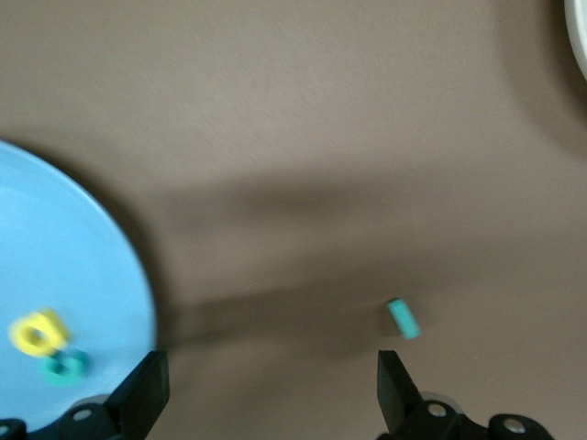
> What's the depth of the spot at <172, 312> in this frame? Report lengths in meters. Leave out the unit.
0.221
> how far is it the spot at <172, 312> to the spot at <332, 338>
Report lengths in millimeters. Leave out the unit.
103
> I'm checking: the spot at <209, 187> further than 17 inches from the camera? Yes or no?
no
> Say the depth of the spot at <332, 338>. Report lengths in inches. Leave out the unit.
9.1
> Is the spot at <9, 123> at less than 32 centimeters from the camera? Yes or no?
yes
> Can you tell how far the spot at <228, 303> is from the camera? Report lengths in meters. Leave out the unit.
0.223
